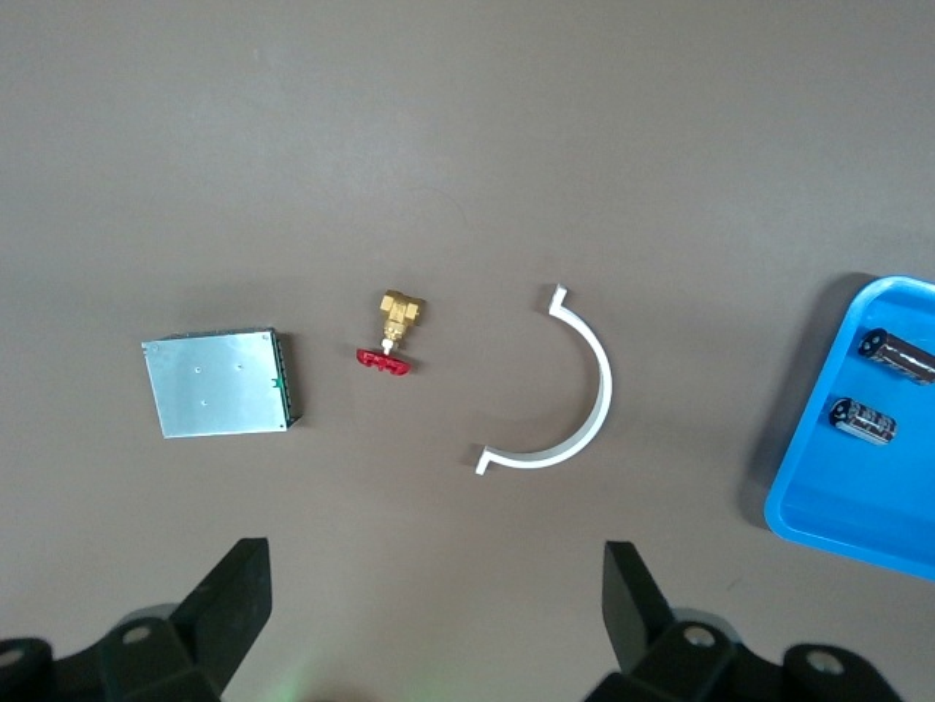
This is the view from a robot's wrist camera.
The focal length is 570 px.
lateral correction for the white curved clamp near <541, 459>	7.7 centimeters to the right.
the white curved clamp near <541, 459> forward separation from the jaw tips along the approach axis	38.1 centimeters.
left or right from the jaws to the metal-cased module near <219, 380>	Left.
end effector to the metal-cased module near <219, 380> axial	37.8 centimeters.
